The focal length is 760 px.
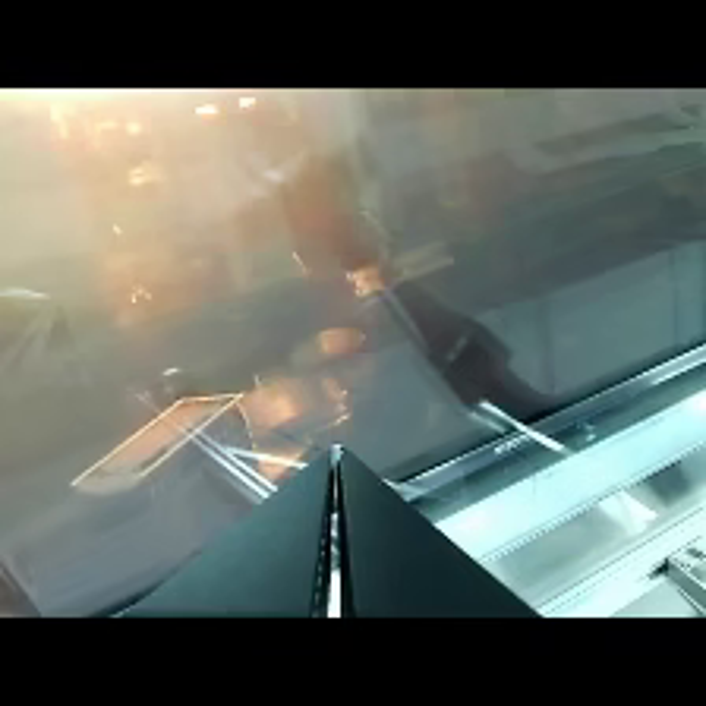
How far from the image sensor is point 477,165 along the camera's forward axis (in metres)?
0.422

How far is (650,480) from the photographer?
1.741 feet

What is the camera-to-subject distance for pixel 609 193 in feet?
1.552

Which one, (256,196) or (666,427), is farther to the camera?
(666,427)

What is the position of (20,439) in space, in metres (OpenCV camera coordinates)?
(-0.138, 0.033, 0.338)

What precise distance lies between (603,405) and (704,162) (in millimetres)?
177

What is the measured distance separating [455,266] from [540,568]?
211 mm

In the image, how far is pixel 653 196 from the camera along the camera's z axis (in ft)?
1.614

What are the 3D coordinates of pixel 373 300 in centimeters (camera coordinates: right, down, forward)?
(2.4, -3.5, 40.9)

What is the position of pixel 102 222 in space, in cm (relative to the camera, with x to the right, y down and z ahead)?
(-10.0, -6.3, 33.5)

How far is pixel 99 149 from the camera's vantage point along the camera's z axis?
32.7 centimetres

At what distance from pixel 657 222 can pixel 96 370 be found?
0.369m

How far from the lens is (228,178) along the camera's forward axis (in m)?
0.357

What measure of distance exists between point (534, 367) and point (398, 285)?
0.117 m

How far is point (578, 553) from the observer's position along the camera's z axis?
1.668 feet

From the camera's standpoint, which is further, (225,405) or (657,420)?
(657,420)

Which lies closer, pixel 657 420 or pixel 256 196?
pixel 256 196

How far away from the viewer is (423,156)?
40.5cm

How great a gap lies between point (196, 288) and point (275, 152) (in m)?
0.076

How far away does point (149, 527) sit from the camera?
1.230ft

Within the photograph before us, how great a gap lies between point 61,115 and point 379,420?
22.4 centimetres
